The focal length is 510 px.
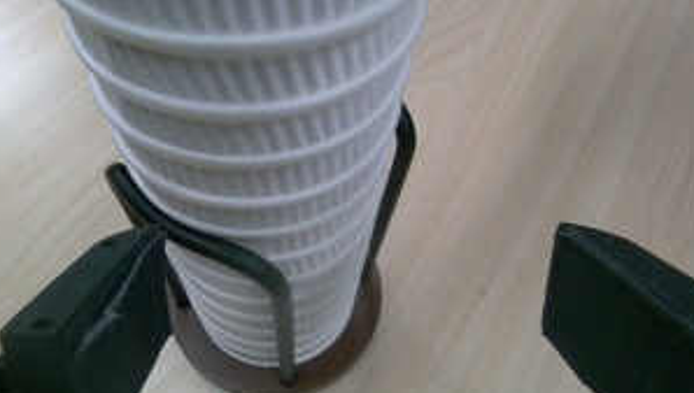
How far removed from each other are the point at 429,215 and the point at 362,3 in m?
0.22

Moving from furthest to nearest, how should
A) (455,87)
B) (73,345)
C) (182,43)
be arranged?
(455,87) > (182,43) > (73,345)

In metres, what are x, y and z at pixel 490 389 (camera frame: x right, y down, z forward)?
(0.070, 0.095, 0.249)

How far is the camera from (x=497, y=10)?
425 millimetres

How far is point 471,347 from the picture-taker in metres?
0.26

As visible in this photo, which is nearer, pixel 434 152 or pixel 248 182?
pixel 248 182

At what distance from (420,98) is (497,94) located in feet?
0.18

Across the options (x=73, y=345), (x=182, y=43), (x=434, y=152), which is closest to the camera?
(x=73, y=345)

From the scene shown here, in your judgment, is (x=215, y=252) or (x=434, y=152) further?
(x=434, y=152)

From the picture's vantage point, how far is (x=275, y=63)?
90 millimetres

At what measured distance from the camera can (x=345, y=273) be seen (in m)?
0.18

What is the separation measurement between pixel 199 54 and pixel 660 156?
353mm

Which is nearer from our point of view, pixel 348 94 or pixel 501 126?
pixel 348 94

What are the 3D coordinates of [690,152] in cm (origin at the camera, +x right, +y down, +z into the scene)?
(22.9, -2.9, 35.7)

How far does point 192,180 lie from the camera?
114 millimetres

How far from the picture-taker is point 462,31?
15.97 inches

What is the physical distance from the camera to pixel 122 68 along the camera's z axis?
9.3cm

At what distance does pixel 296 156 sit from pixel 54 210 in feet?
0.75

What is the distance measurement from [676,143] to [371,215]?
0.30 meters

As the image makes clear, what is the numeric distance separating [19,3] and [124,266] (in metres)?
0.39

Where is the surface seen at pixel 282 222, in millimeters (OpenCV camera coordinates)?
(-17, 7, 128)

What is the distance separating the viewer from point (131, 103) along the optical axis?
10.0 centimetres

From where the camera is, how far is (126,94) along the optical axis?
0.10 meters
